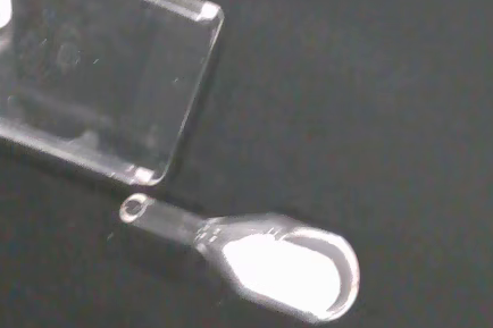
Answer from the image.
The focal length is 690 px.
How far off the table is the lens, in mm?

It's 308 mm up.

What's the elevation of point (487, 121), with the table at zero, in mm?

It's 0 mm up.

